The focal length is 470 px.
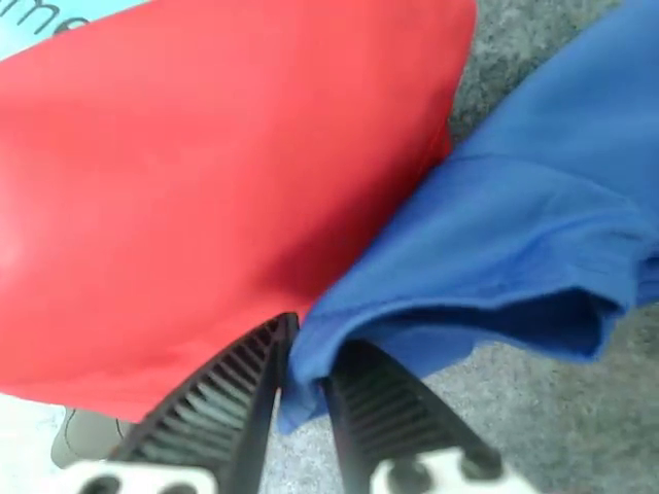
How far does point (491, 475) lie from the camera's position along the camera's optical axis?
7.3 cm

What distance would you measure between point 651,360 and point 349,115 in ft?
0.576

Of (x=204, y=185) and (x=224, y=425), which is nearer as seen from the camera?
(x=224, y=425)

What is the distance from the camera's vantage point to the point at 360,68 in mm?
126

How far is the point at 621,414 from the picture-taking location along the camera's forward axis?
0.205 metres

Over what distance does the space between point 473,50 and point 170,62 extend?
4.60 inches

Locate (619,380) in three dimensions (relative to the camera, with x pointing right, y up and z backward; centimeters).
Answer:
(13.0, -6.0, -20.4)

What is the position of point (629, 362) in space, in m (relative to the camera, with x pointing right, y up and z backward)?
(0.134, -0.052, -0.203)

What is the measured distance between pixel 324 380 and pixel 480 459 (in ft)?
0.146

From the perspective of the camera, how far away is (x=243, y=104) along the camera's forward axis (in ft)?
0.388

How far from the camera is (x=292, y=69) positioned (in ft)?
0.390

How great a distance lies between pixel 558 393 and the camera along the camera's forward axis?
0.681 ft

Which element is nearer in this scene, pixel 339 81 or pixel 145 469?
pixel 145 469

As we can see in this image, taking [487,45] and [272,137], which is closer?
[272,137]

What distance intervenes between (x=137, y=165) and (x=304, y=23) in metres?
0.055

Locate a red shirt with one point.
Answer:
(207, 176)

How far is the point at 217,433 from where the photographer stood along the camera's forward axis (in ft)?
0.279

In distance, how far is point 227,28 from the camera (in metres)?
0.114
